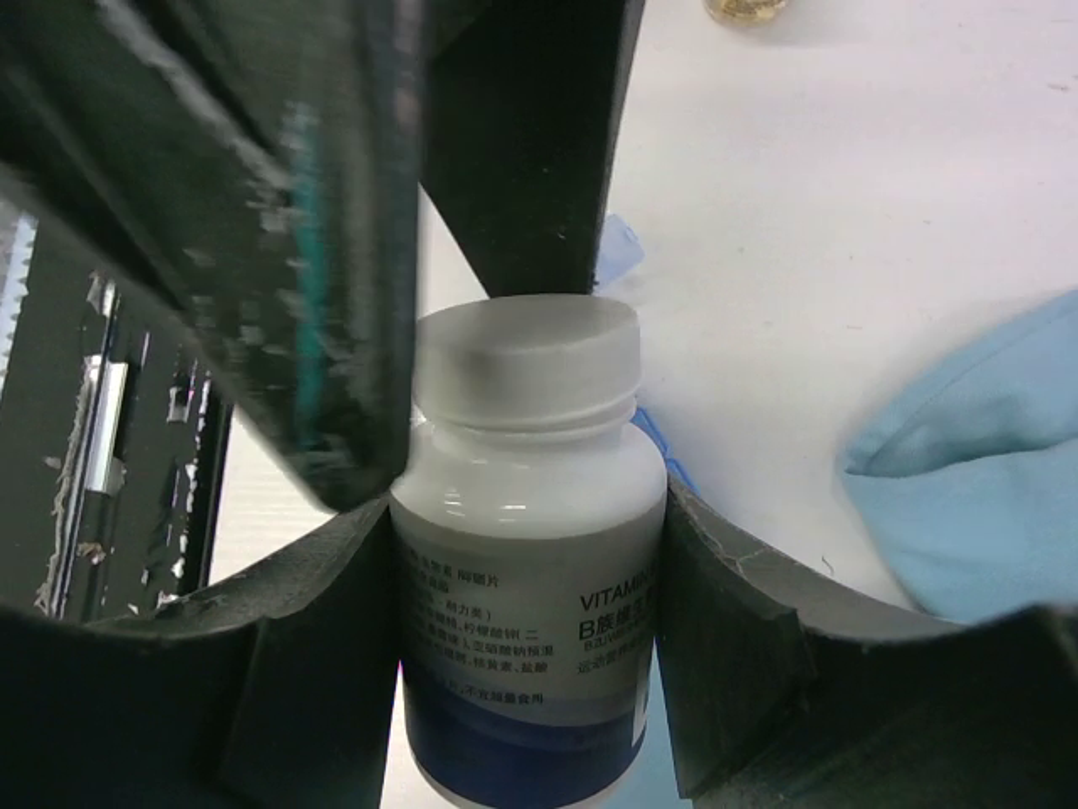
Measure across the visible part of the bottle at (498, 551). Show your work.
Actual size ≈ 4.3 cm
Endpoints: (400, 551), (657, 551)
Size in pixels = 657 - 400 = 257 px
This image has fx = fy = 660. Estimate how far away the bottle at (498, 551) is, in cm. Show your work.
Depth = focal length · actual size / size in pixels = 660 · 4.3 / 257 = 11.0 cm
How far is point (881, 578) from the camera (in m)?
0.31
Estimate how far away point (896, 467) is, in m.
0.31
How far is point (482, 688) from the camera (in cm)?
10.6
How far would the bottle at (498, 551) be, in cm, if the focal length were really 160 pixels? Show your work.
Depth = focal length · actual size / size in pixels = 160 · 4.3 / 257 = 2.7 cm
